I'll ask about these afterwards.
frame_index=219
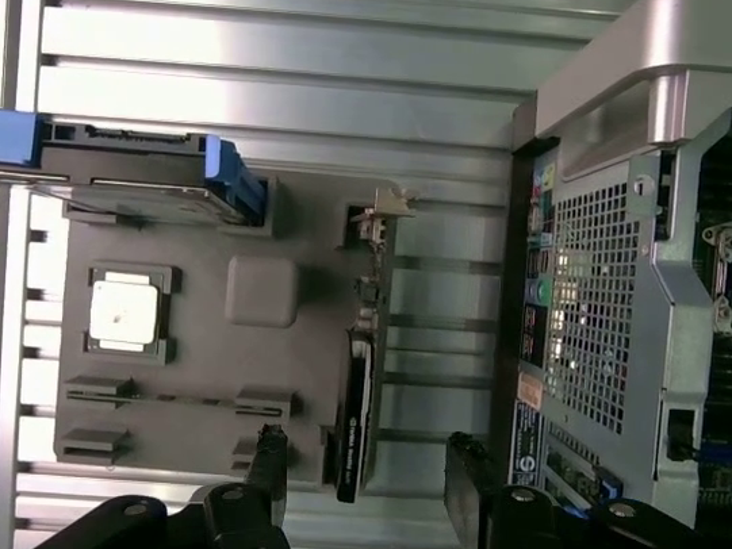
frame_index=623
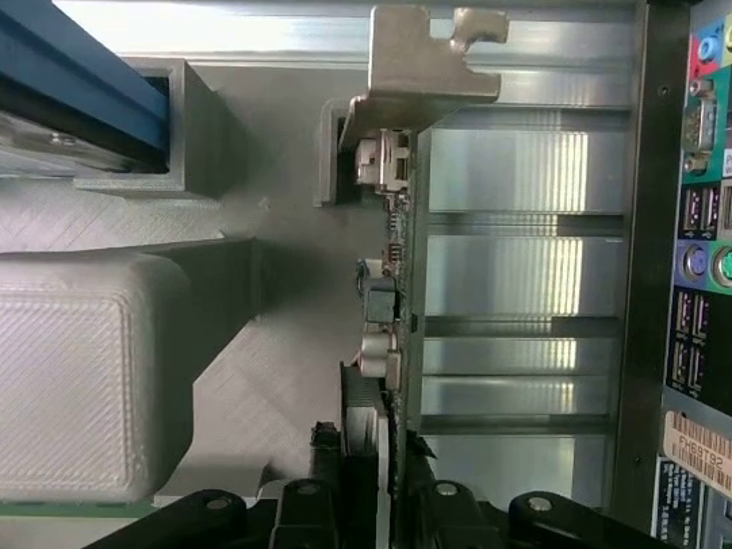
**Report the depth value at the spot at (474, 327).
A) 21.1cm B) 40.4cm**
A)

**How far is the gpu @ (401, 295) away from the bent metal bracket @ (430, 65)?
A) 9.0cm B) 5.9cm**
B)

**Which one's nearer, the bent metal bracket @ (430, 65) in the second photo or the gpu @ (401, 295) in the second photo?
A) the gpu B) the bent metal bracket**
B)

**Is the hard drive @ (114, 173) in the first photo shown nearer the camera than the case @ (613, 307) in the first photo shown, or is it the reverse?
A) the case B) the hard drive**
B)

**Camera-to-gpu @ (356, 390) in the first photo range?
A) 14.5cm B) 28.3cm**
B)

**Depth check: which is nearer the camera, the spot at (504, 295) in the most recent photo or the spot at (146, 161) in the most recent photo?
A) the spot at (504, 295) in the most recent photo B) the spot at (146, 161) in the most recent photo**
B)

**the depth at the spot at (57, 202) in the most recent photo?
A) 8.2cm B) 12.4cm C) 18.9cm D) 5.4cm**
C)

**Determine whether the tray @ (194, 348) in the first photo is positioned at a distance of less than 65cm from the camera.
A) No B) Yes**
B)

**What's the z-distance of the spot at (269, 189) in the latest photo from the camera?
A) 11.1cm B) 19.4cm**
B)

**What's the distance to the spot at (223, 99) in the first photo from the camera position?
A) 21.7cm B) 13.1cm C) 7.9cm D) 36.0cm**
D)

